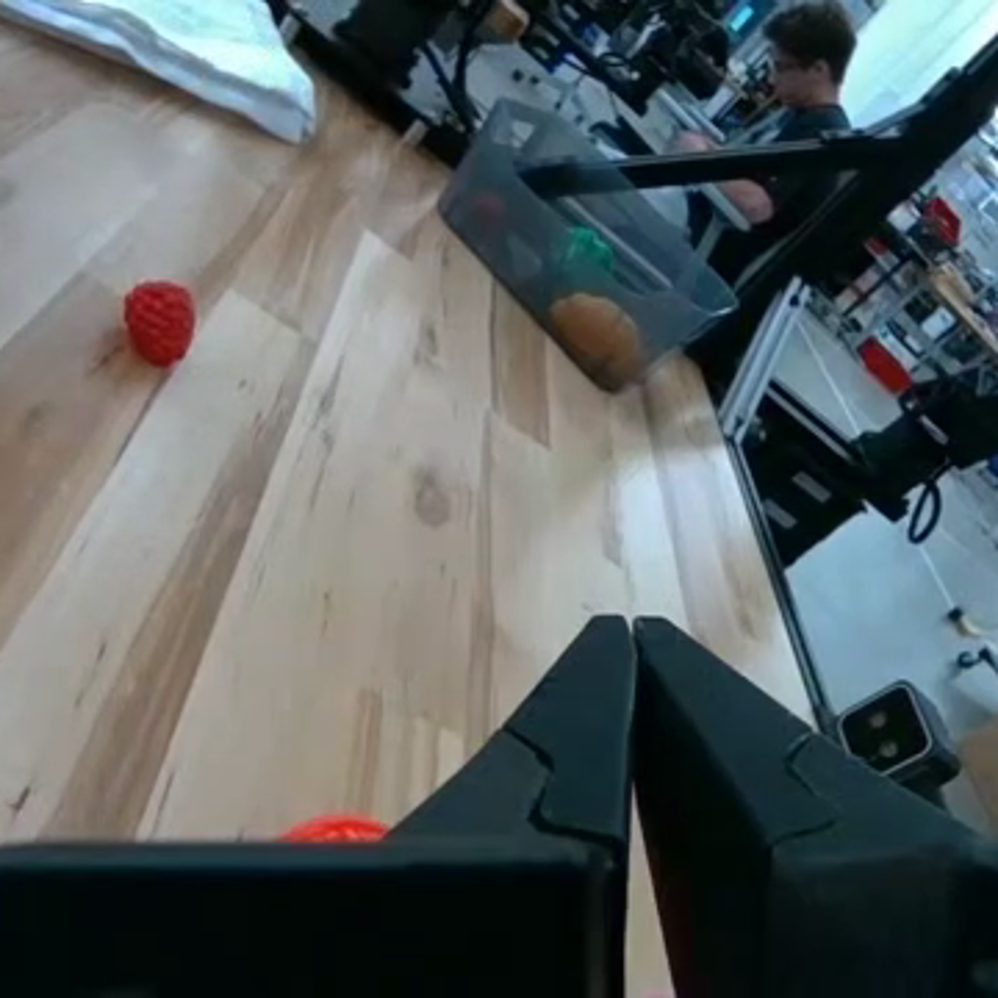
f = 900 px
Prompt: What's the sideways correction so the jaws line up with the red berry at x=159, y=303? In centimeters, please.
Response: Estimate: 14.9 cm left.

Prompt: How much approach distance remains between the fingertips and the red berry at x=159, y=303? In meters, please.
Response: 0.213 m along the approach axis.

